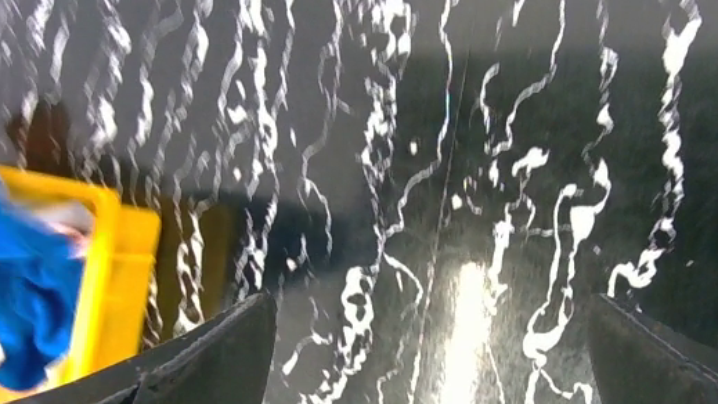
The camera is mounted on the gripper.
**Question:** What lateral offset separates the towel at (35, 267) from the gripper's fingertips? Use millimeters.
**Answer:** 325 mm to the left

